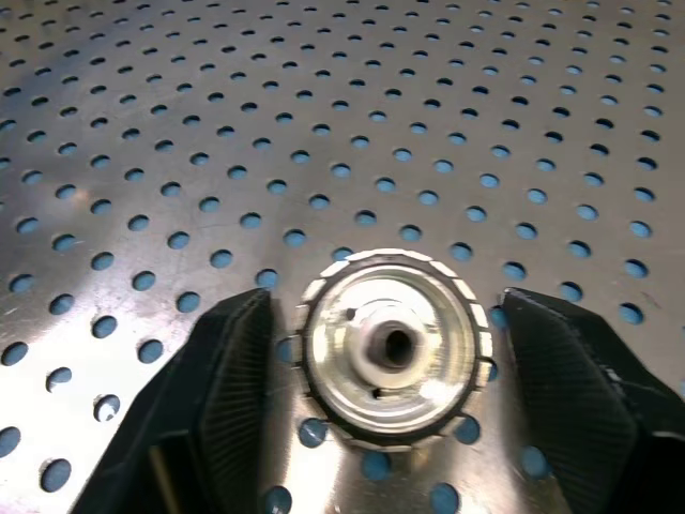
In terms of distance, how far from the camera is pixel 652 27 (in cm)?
18.8

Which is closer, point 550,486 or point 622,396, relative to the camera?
point 622,396

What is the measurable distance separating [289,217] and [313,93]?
62mm

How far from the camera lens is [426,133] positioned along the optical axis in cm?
14.9

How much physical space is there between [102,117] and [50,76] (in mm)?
41

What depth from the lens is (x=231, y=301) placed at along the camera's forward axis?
91mm

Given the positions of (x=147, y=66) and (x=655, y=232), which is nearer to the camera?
(x=655, y=232)

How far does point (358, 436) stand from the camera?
0.289 ft

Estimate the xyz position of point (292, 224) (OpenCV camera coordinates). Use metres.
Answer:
(-0.013, -0.010, 0.128)

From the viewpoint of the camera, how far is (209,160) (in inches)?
5.70

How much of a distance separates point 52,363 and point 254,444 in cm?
6.0

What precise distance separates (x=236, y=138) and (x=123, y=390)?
9.1 centimetres

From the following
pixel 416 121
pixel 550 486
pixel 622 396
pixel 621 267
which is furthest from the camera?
pixel 416 121

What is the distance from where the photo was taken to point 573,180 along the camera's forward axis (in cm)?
13.6

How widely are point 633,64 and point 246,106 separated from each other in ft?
0.526

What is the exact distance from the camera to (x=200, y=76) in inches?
6.77

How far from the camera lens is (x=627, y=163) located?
141 mm

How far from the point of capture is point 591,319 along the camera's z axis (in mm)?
77

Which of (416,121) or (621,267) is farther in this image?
(416,121)

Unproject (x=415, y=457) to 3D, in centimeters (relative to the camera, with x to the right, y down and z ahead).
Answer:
(1.8, 4.3, 9.1)

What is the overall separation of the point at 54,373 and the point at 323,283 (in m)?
0.071

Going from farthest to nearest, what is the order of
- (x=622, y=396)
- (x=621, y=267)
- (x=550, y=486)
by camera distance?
1. (x=621, y=267)
2. (x=550, y=486)
3. (x=622, y=396)

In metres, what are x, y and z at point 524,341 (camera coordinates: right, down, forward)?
(0.040, 0.018, 0.089)
